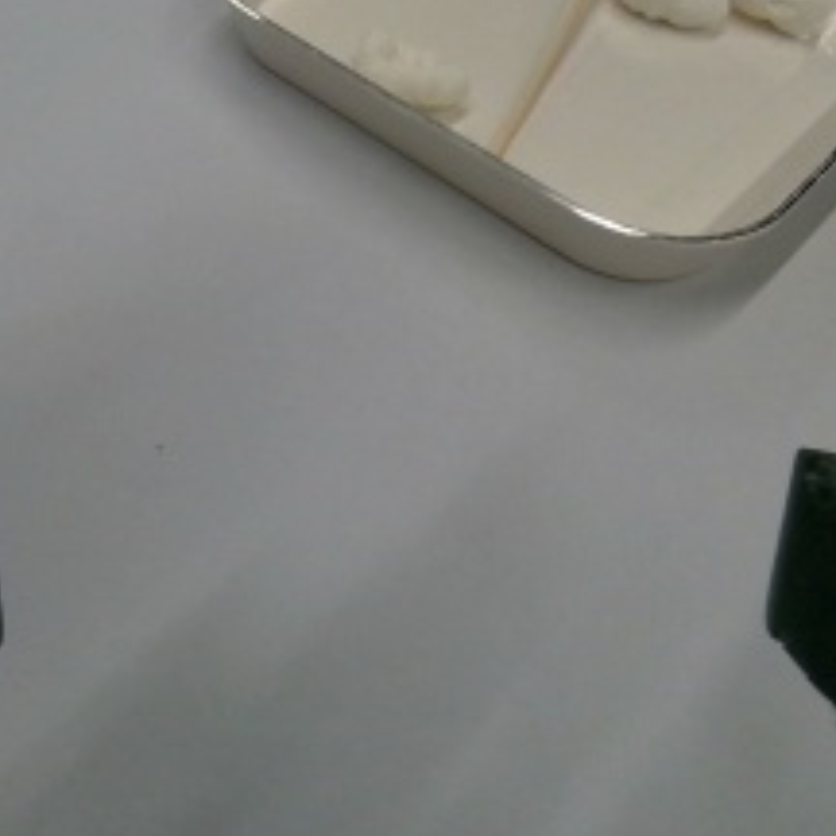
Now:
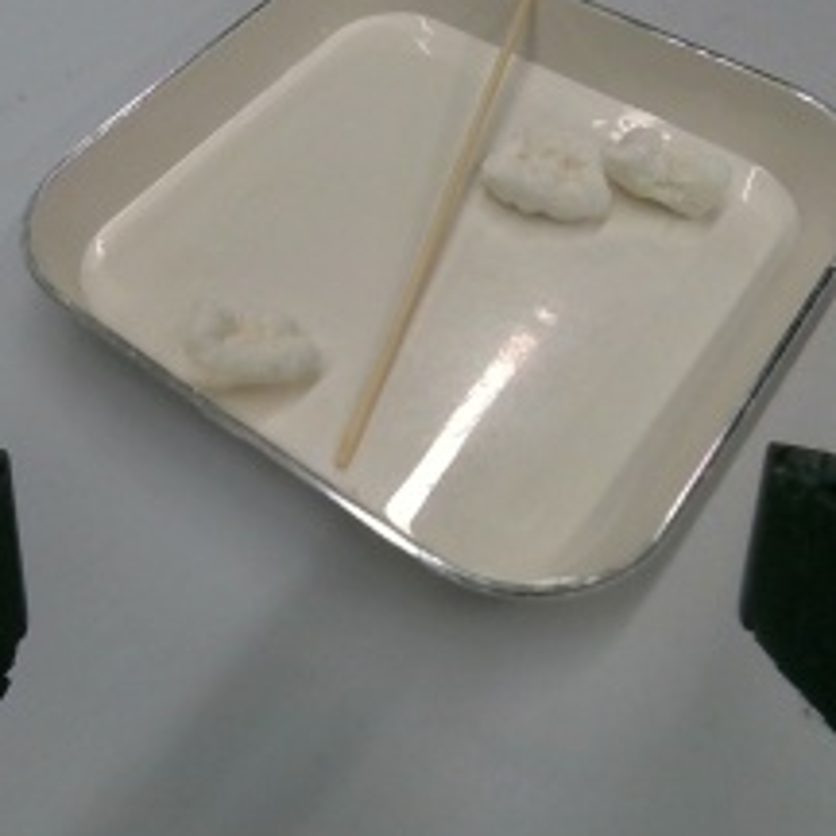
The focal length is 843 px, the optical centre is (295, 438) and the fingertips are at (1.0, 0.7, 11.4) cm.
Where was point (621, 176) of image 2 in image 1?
out of view
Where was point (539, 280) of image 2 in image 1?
[661, 69]
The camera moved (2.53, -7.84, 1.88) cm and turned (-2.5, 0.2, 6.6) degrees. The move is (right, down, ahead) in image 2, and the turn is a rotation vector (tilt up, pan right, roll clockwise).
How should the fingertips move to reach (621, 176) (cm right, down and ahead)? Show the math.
Same point in image 1: out of view, so can't triangulate
Depth ~ 19.6 cm
Right of the camera = (x - centre x) * depth / focal length = (621 - 295) * 19.6 / 843 = 7.6 cm
Down from the camera = (y - centre y) * depth / focal length = (176 - 438) * 19.6 / 843 = -6.1 cm
Offset = (right, down, depth) - fingertips = (7.6, -6.1, 19.6) - (1.0, 0.7, 11.4) = (6.6, -6.8, 8.2) cm
Between the fingers? no
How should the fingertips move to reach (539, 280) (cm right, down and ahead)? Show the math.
Same point in image 1: (661, 69)
Lens distortion: small
Without the rotation = (661, 69) rotated by (2.5, -0.2, -6.6) degrees = (617, -16)
Parallax in y = -16 - 280 = -296 px
Pixels from centre = -16 - 438 = -454 px
Depth = (focal length * move down - pixels from centre * move ahead) / parallax = (843 * (-7.84) - (-454) * 1.88) / (-296) = (-6609.12 - (-853.52)) / (-296) = -5755.6 / (-296) = 19.4 cm
Right of the camera = (x - centre x) * depth / focal length = (539 - 295) * 19.4 / 843 = 5.6 cm
Down from the camera = (y - centre y) * depth / focal length = (280 - 438) * 19.4 / 843 = -3.6 cm
Offset = (right, down, depth) - fingertips = (5.6, -3.6, 19.4) - (1.0, 0.7, 11.4) = (4.6, -4.3, 8.0) cm
Between the fingers? no
